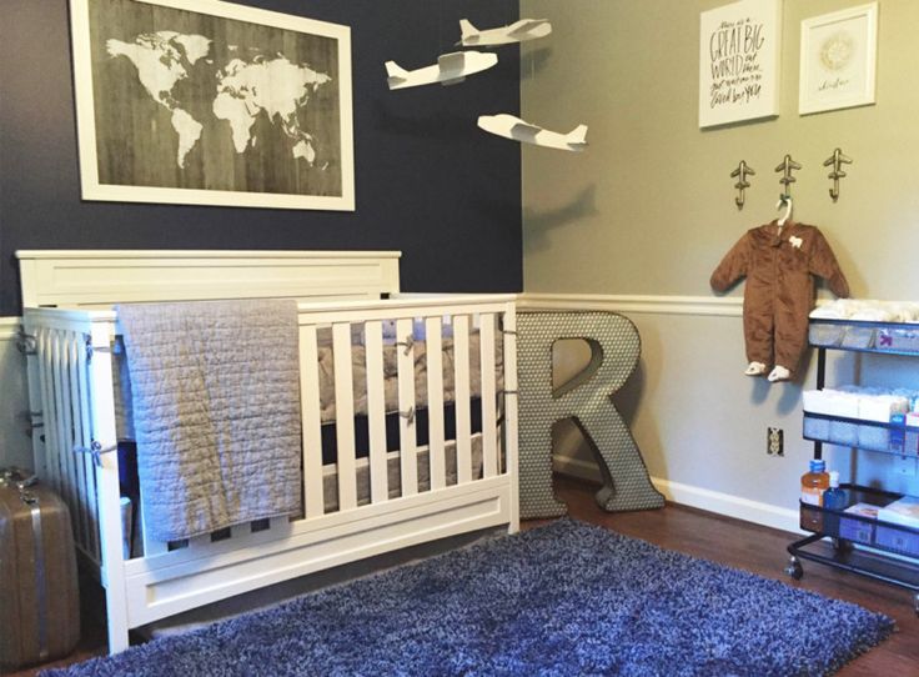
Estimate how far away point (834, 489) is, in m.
2.412
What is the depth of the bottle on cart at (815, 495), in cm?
244.7
